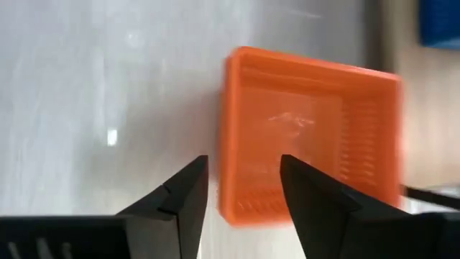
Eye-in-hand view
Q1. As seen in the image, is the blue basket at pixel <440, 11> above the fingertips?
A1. yes

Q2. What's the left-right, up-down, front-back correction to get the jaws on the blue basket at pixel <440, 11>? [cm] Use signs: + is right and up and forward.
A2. [18.1, 8.3, 13.9]

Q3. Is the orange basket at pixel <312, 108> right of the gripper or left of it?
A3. right

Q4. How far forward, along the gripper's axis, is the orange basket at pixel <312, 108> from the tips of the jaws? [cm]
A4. 11.9

